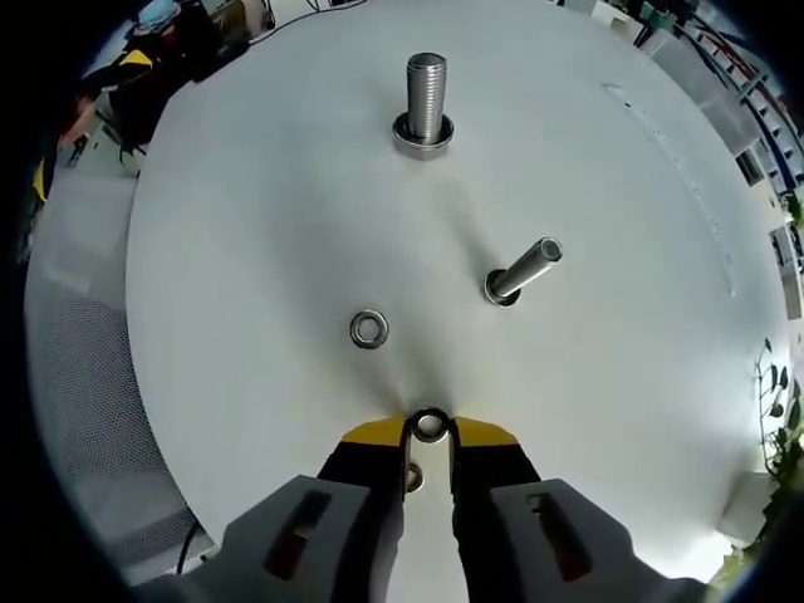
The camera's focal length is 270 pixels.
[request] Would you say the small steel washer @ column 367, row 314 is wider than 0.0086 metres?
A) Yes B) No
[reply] A) Yes
